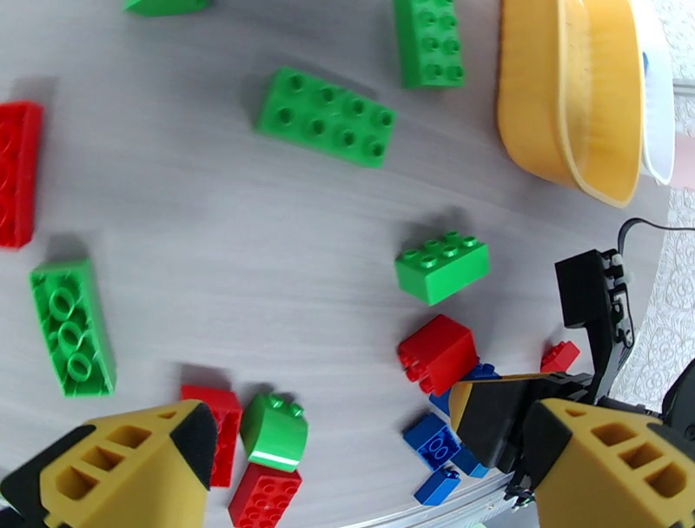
If the green block seen at [309, 112] were knocked directly away from the red plastic cube brick seen at [438, 354], would it slide toward the left or right edge of the picture?
=> left
If the two were slid sideways, each keeping its distance from the camera, until they overlapped in the picture, which of the blue lego seen at [430, 437] or the green block seen at [309, 112] would be partly hidden?
=> the blue lego
If I draw an arrow from the blue lego seen at [430, 437] to the gripper, does it point left or right?
=> left
In Hebrew reading order, which of the red plastic cube brick seen at [438, 354] or the green block seen at [309, 112] would be read last?
=> the green block
